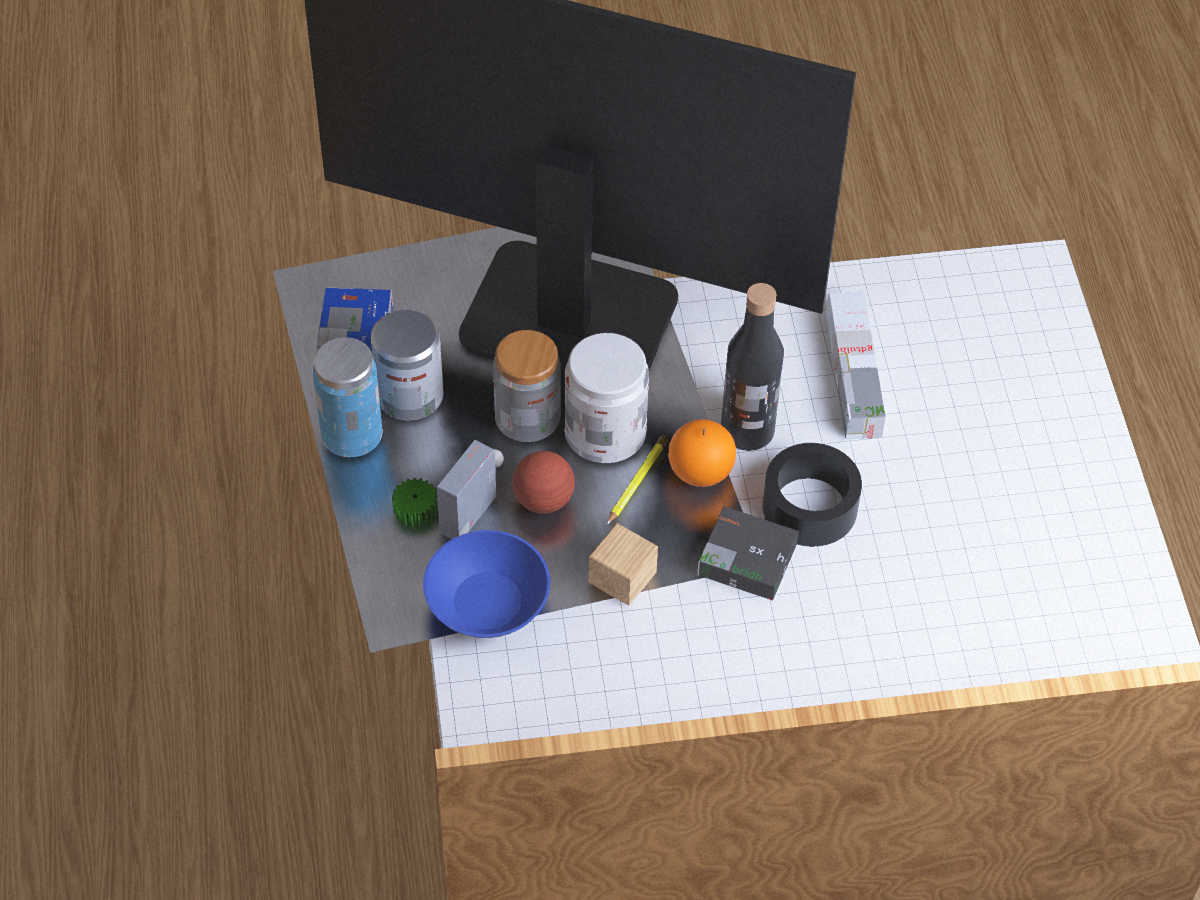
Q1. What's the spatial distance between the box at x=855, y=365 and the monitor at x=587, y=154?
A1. ~0.39 m.

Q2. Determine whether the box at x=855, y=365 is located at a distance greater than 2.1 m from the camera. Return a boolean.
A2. True

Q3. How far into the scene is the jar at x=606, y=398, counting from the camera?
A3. ~2.57 m.

